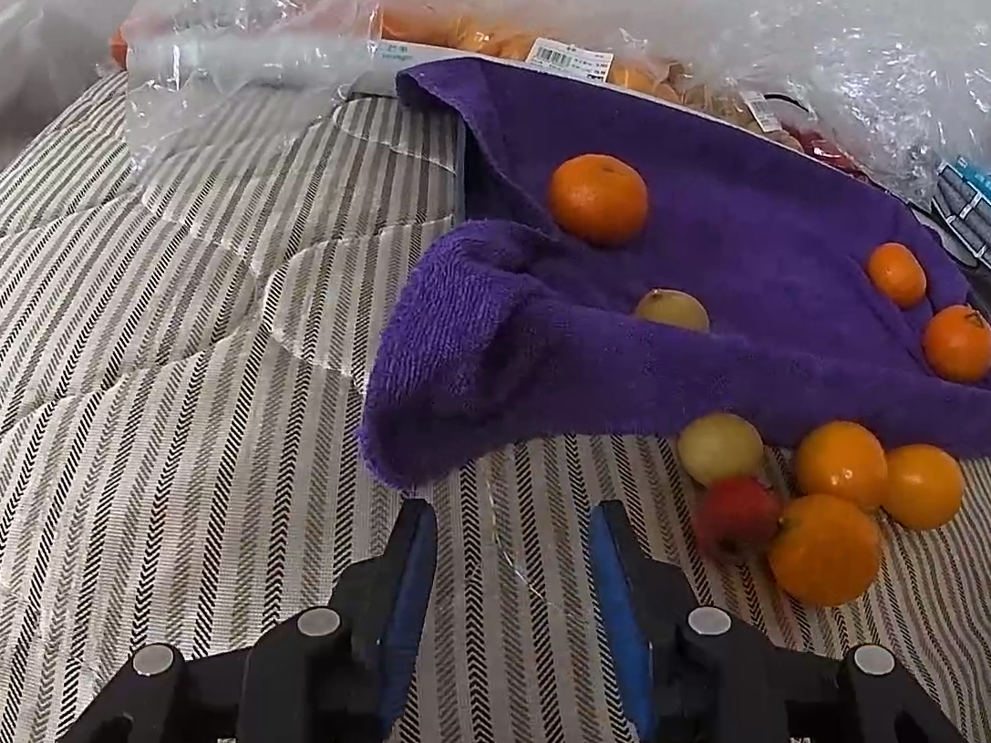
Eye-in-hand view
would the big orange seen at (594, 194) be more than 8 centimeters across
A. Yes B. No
B
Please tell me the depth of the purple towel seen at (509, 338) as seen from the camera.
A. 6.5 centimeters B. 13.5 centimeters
B
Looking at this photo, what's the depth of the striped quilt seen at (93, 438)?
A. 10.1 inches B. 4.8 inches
B
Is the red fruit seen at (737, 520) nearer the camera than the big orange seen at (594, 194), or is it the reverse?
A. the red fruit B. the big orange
A
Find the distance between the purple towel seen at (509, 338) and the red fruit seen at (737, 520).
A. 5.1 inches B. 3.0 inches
B
